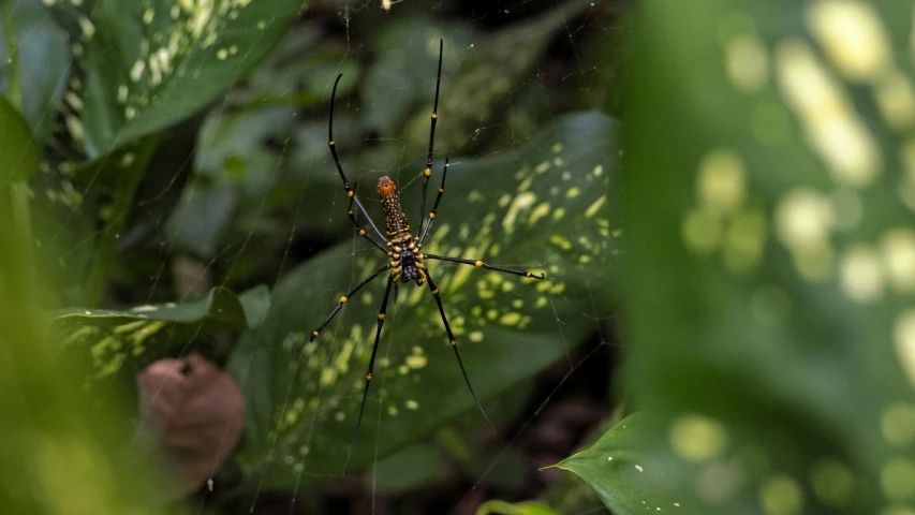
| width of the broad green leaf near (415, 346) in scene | 4 inches |
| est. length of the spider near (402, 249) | 6 inches |
